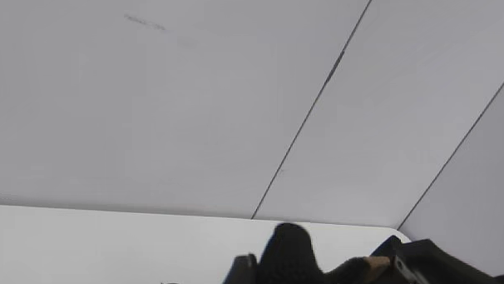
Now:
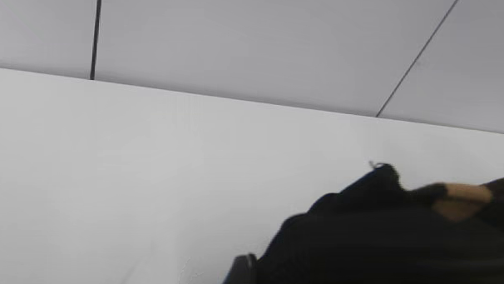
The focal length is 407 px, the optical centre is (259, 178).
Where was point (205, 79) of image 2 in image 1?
[66, 193]
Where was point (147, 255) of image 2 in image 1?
out of view
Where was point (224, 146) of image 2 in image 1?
[85, 262]
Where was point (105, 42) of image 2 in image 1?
out of view
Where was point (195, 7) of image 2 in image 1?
[52, 128]
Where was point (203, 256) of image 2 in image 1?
out of view
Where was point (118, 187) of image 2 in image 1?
out of view
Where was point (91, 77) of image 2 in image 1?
out of view
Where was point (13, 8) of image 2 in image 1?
out of view
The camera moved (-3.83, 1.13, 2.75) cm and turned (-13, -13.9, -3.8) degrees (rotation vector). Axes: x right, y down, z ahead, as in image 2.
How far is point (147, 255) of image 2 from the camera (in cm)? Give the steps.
Same point in image 1: out of view, so can't triangulate
Estimated depth ≈ 35.0 cm
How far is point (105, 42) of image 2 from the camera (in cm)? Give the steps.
Same point in image 1: out of view, so can't triangulate
Estimated depth ≈ 45.9 cm
